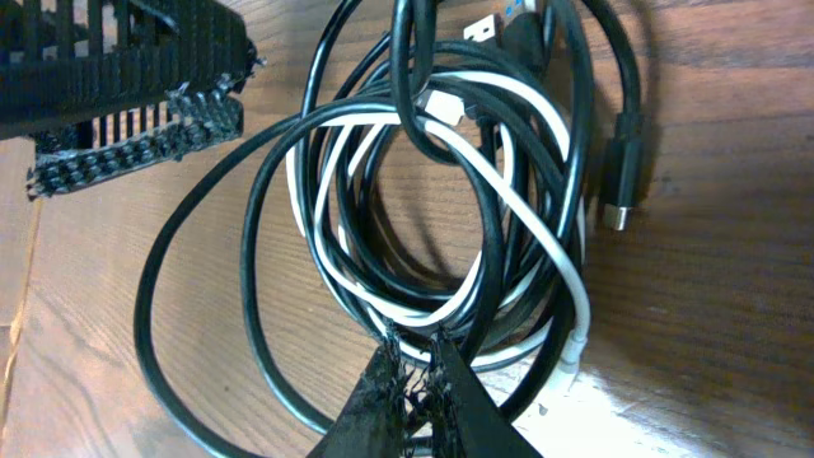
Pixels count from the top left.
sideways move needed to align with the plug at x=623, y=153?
Lining my fingers up with the plug at x=623, y=153 takes a sideways move of 0.060 metres to the right.
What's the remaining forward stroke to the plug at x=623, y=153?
The approach depth from the fingertips to the plug at x=623, y=153 is about 0.039 metres.
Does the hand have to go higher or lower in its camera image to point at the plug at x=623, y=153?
To face the plug at x=623, y=153 head-on, the arm should shift in its camera frame up.
